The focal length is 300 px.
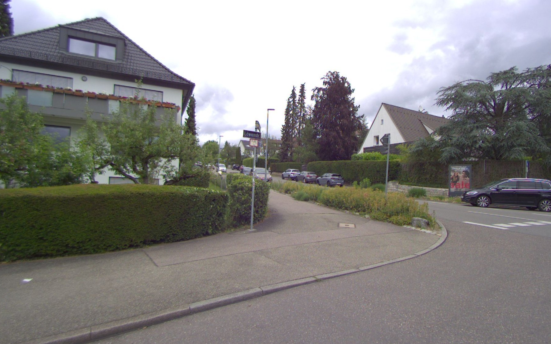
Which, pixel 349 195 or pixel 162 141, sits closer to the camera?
pixel 162 141

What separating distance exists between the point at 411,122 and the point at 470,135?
66.0 feet

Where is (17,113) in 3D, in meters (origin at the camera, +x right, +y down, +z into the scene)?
(-7.26, -1.59, 8.79)

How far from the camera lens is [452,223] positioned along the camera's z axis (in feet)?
30.8

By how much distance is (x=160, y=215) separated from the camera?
21.9 ft

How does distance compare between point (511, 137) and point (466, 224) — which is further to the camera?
point (511, 137)

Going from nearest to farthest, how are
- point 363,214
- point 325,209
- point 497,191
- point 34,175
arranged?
point 34,175 → point 363,214 → point 325,209 → point 497,191

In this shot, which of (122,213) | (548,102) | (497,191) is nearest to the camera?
(122,213)

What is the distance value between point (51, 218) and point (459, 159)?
88.7 ft

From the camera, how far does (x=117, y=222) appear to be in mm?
6201

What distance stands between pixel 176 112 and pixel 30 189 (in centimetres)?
1538

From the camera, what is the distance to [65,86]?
654 inches

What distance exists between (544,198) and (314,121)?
141 ft

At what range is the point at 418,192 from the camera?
71.7 feet

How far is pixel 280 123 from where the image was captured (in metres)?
65.4

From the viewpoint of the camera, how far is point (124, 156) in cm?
980

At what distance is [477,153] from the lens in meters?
24.7

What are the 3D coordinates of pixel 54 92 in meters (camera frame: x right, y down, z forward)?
(-11.75, -4.05, 16.56)

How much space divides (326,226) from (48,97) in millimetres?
16572

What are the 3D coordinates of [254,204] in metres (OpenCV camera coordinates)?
(-0.64, 0.97, 9.30)

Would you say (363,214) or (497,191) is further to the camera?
(497,191)

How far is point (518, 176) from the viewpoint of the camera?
2261 cm

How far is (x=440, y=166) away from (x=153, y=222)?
2517 centimetres
